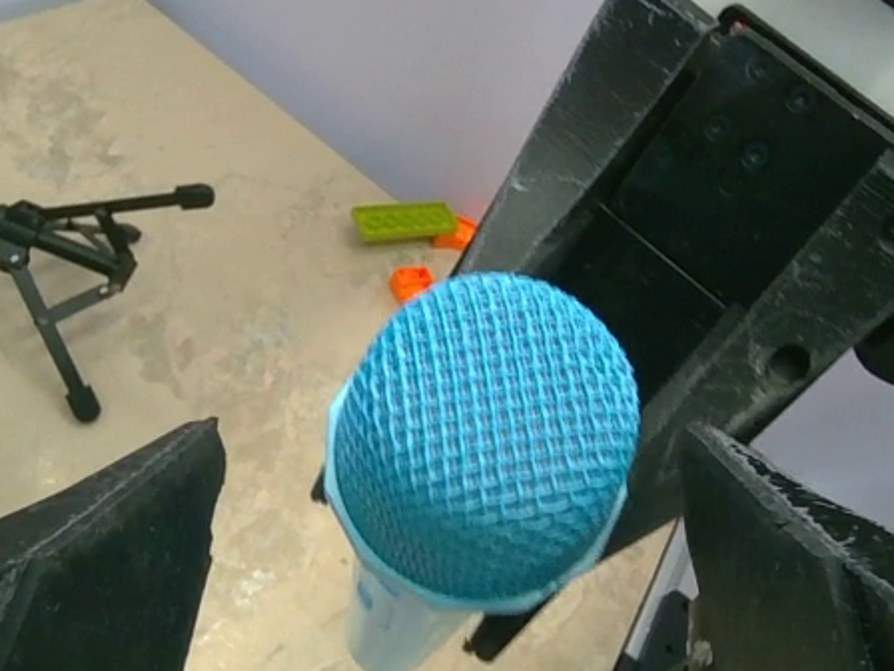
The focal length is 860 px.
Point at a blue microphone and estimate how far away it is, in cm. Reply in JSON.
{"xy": [485, 412], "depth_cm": 11.2}
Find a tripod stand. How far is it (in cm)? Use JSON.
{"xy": [50, 234], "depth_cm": 52.4}
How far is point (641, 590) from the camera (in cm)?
65.0
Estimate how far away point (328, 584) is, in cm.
54.0
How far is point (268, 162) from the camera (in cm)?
75.8
